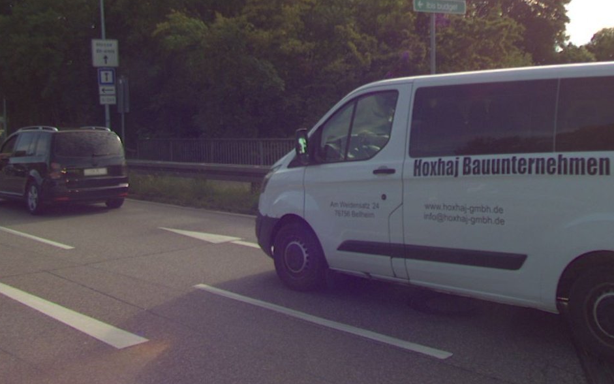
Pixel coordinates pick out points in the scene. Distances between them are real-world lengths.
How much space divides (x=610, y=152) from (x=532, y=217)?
675 mm

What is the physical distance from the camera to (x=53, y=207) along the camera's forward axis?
11.7 metres

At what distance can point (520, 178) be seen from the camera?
4487mm

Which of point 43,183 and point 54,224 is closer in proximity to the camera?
point 54,224

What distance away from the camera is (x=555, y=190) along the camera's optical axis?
4.30 meters

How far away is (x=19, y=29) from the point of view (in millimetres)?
27755

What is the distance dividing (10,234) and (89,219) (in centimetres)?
173

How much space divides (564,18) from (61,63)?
39467 millimetres

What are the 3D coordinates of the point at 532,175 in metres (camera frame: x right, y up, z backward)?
(1.54, 0.11, -4.42)

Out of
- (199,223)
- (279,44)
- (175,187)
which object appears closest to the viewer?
(199,223)

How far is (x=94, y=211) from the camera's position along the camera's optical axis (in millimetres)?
12888

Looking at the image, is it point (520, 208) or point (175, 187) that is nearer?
point (520, 208)

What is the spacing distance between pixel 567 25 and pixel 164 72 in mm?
36779

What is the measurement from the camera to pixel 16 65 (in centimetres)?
2997

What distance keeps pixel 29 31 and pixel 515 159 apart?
82.2 feet

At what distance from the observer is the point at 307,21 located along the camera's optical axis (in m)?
21.9

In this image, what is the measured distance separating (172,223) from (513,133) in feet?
24.9

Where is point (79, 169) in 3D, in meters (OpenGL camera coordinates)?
(-4.02, 0.40, -11.67)

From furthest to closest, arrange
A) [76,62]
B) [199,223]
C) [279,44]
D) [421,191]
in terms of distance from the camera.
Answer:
[76,62] → [279,44] → [199,223] → [421,191]

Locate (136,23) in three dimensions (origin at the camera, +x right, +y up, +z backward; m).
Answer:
(-6.54, 6.27, -24.62)

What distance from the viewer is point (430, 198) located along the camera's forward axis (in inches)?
197

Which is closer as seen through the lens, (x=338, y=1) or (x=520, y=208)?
(x=520, y=208)

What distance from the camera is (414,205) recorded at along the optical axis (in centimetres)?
512
